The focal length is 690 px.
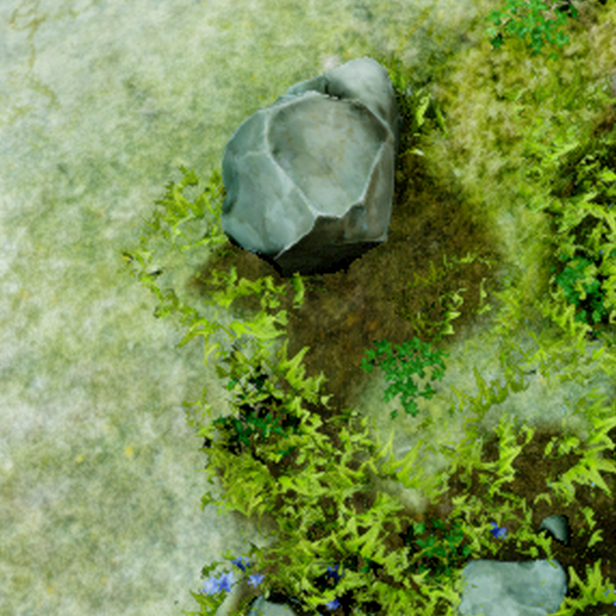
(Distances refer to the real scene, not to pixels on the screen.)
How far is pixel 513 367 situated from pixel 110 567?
113 inches

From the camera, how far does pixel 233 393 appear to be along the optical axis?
462 cm

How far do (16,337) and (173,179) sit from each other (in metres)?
1.46

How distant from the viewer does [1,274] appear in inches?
188

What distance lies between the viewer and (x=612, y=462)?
14.2ft

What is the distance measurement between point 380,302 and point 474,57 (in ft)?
6.13

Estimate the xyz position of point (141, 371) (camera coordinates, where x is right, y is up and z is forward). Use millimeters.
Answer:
(-1071, -430, 4620)

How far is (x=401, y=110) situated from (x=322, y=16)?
97 cm

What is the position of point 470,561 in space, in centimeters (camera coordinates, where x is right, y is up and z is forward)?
(104, -161, 421)

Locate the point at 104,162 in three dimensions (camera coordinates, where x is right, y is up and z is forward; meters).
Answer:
(-1.38, 0.99, 4.99)

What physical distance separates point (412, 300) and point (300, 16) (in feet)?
7.36

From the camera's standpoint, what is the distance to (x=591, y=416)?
4447 millimetres

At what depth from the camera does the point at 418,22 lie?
5.02m

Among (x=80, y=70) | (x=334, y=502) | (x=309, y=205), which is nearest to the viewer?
(x=309, y=205)

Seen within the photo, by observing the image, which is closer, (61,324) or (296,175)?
(296,175)

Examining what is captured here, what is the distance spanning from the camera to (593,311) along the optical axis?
15.3 ft

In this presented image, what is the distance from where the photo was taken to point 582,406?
4531mm

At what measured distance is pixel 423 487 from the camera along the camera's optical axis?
4387mm

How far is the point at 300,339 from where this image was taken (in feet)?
15.5

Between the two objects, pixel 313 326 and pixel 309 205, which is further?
pixel 313 326

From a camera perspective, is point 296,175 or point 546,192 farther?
point 546,192

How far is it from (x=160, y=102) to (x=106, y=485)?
2674 millimetres

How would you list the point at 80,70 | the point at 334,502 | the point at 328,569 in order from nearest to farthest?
the point at 328,569 → the point at 334,502 → the point at 80,70
